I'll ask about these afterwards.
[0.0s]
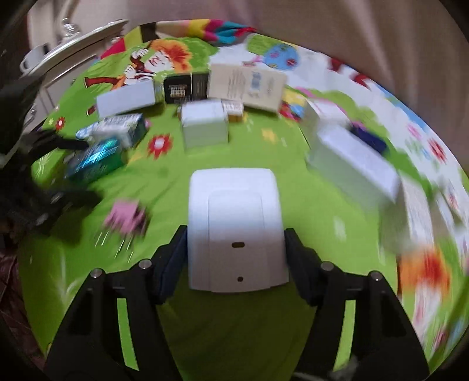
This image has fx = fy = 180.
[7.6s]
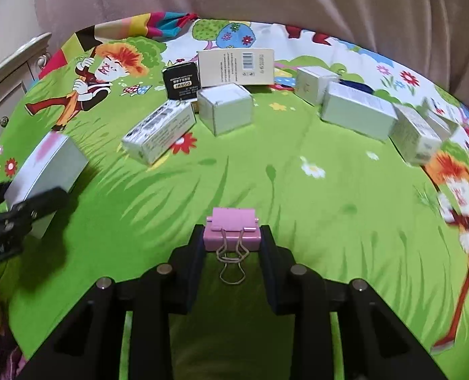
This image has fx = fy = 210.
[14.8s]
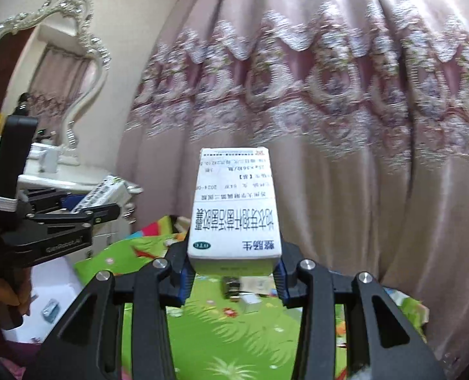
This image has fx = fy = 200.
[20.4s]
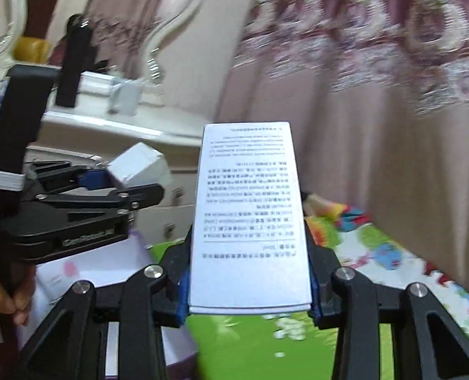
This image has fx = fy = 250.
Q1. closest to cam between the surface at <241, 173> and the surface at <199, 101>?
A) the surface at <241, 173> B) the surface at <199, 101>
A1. A)

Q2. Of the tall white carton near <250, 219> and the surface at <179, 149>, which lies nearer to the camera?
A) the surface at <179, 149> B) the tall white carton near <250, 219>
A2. B)

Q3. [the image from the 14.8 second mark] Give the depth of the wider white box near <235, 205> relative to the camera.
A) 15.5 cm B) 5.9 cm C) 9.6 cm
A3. C)

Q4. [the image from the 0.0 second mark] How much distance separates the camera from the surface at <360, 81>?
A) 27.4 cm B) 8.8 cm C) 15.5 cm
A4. A)

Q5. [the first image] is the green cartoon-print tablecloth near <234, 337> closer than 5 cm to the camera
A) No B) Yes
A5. A)

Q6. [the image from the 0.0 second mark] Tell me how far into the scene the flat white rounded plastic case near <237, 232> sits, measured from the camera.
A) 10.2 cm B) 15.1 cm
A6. A)

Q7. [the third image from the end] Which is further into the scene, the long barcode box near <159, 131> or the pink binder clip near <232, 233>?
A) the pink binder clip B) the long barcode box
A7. B)

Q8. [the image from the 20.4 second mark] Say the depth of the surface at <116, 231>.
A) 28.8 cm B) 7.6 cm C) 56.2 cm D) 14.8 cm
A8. D)

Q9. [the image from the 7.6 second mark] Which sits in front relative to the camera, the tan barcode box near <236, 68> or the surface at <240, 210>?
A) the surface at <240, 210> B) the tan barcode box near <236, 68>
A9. A)

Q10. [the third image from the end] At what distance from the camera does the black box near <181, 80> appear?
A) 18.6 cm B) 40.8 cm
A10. A)

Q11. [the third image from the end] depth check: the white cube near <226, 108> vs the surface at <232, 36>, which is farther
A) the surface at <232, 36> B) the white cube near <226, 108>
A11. A)

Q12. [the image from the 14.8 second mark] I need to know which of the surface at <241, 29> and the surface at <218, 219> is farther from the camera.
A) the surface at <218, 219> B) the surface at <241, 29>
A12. B)

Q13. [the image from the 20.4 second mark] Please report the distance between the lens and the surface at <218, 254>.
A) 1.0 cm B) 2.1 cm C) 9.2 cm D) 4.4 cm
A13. C)

